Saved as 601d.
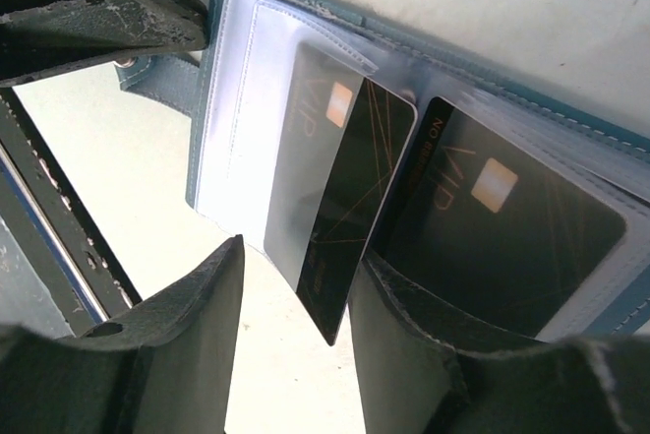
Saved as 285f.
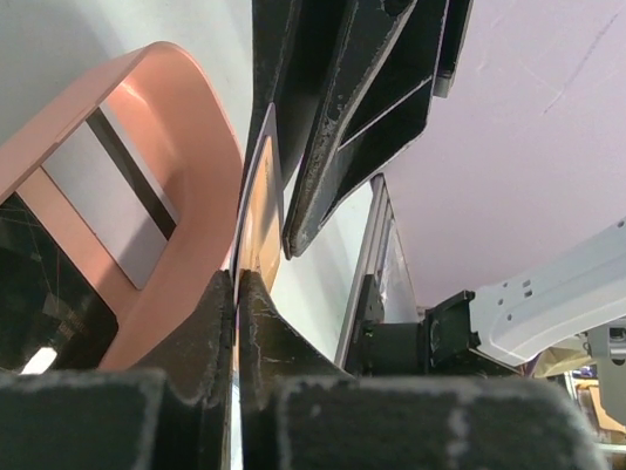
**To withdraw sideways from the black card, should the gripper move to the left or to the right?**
right

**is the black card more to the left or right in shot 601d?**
right

